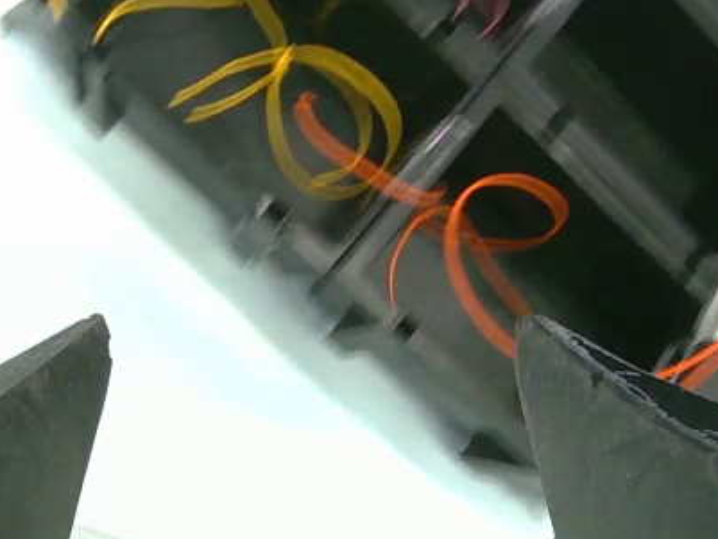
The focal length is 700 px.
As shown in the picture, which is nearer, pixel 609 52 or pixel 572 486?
pixel 572 486

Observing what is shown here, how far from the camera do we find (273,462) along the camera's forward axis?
0.321 meters

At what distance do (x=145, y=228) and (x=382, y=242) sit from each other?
0.121 metres

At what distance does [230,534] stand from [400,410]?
0.322 feet

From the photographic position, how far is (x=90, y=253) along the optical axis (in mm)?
310

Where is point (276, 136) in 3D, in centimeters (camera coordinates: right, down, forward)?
(-4.1, -6.6, 34.6)

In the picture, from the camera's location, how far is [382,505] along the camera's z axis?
334 millimetres

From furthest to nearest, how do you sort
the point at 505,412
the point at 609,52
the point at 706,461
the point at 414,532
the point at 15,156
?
the point at 609,52 → the point at 414,532 → the point at 15,156 → the point at 505,412 → the point at 706,461

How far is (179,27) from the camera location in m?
0.338

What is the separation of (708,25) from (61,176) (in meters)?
0.323

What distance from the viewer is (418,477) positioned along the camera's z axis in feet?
1.125

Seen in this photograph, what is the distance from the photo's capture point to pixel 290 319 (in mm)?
336

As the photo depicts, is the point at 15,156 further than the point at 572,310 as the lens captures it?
No

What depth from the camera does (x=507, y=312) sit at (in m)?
0.372

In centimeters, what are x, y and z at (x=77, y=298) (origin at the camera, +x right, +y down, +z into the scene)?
(-12.5, 1.3, 30.5)

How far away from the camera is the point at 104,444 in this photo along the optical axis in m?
0.298

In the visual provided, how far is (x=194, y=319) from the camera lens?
12.62 inches

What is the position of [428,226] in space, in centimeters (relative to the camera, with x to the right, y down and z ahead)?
(3.6, -2.2, 36.5)

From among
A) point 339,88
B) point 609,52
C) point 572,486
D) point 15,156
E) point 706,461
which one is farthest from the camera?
point 609,52

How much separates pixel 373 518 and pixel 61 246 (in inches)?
7.51

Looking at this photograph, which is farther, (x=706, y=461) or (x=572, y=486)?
(x=572, y=486)

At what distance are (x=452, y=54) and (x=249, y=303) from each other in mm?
145

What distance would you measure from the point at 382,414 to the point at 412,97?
153 mm
